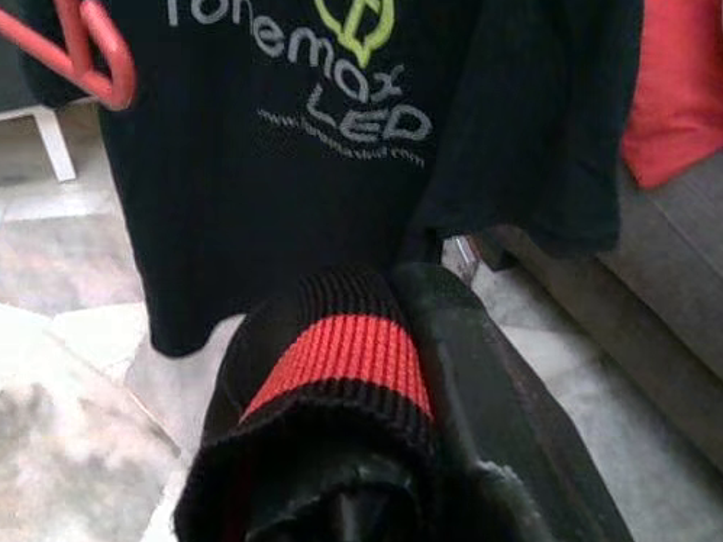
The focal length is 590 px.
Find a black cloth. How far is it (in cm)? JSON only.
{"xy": [323, 118], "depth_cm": 44.4}
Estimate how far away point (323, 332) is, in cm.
6.9
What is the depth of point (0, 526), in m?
0.777
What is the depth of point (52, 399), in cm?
90.0
